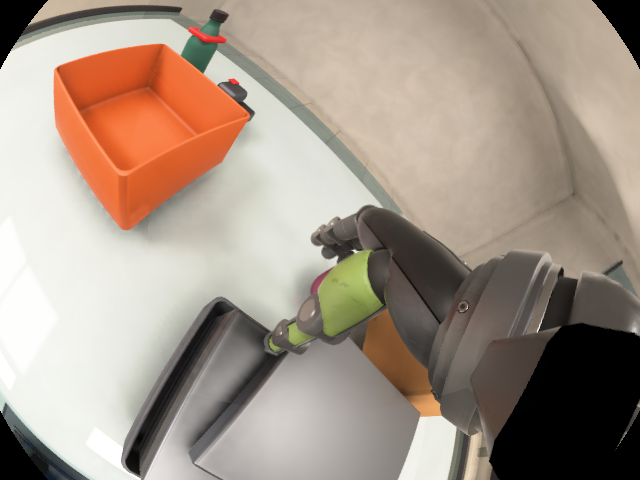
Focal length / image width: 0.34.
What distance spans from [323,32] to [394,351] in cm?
342.1

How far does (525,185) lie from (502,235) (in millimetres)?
1032

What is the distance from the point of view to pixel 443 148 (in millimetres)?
2579

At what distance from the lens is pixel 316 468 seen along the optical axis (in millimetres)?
96

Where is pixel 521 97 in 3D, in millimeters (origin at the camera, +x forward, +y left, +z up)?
(1605, -2768, 1957)

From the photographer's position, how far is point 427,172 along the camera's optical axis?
9.484ft

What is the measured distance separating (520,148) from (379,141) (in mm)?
2247

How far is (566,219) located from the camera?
73.88 inches

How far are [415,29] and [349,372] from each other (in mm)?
3355

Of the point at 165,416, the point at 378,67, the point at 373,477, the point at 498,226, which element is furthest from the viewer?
the point at 498,226

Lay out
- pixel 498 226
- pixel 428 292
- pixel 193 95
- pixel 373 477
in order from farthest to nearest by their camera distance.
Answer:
pixel 498 226
pixel 193 95
pixel 373 477
pixel 428 292

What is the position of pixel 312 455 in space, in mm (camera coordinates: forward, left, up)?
(101, 5, -153)

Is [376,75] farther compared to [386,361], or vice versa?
[376,75]

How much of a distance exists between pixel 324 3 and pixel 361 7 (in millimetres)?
505

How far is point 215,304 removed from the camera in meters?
0.176

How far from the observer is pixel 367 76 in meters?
2.293

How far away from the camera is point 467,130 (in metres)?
2.279

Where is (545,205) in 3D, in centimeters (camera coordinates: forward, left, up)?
(230.3, -390.7, 59.8)

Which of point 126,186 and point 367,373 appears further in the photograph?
point 367,373

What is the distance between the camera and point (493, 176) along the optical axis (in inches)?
98.45

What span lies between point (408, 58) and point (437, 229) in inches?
108.23

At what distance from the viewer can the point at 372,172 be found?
294.2 cm

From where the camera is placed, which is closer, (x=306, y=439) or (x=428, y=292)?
(x=428, y=292)
